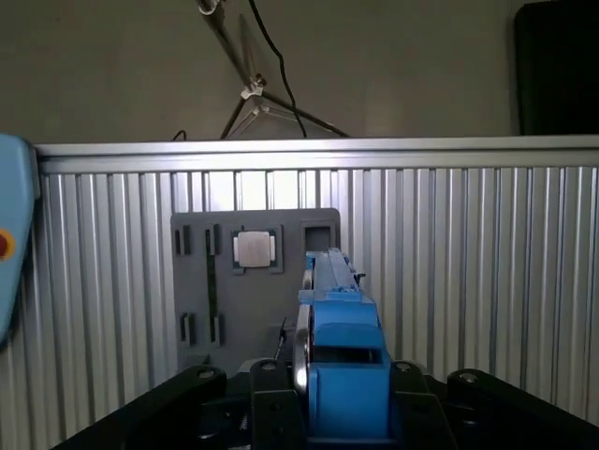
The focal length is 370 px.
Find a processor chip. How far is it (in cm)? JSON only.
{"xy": [253, 247], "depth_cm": 43.5}
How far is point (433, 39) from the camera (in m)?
1.23
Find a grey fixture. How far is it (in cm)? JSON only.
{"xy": [196, 282], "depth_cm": 45.3}
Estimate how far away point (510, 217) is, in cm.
45.2
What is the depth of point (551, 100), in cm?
114.4
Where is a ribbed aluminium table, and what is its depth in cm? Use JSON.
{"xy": [467, 262], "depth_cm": 45.6}
